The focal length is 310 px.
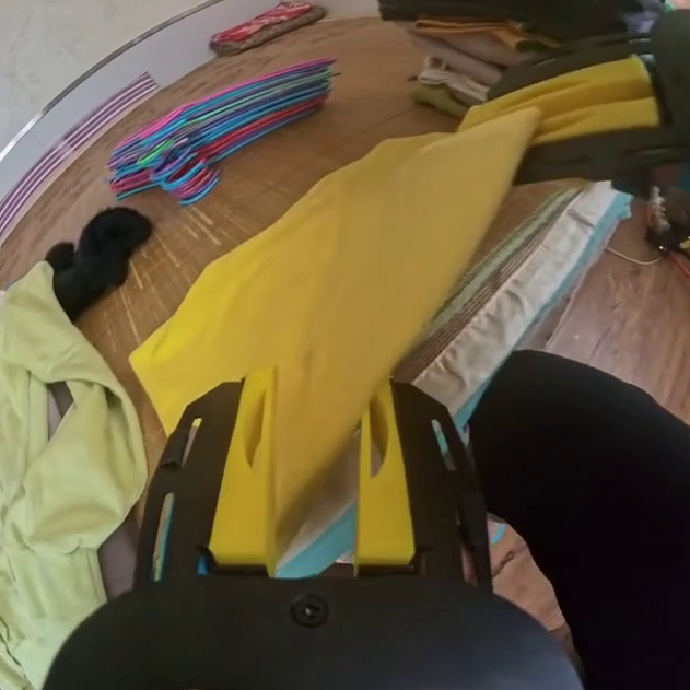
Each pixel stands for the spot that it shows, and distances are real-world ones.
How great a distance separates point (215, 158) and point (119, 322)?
319mm

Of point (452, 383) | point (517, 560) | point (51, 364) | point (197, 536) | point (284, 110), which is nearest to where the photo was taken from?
point (197, 536)

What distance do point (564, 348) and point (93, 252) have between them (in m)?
1.033

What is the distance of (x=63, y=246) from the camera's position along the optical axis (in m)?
0.409

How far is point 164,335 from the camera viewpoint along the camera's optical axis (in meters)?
0.258

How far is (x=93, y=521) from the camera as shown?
16.4 cm

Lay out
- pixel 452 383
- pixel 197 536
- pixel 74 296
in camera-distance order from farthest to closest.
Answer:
pixel 74 296, pixel 452 383, pixel 197 536

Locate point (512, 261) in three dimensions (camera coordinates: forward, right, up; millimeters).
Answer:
(240, 143, 72)

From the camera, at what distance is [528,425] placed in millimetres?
200

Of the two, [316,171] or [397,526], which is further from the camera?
[316,171]

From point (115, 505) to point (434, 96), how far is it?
2.064 feet

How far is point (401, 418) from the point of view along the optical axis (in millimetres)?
95

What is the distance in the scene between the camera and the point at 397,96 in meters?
0.450

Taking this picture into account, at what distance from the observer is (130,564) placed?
0.171m

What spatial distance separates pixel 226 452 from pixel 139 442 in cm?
22.0

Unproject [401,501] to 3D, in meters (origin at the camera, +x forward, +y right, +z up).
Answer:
(0.070, 0.015, -0.038)

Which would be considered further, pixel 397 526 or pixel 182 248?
pixel 182 248

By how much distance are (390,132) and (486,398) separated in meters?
0.375

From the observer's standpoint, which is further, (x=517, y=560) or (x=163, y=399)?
(x=517, y=560)

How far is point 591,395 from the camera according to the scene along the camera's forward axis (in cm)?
17.2

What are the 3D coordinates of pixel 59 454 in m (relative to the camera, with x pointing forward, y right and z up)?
(0.173, -0.232, -0.085)

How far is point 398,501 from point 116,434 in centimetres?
27.4

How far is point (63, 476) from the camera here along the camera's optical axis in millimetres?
168
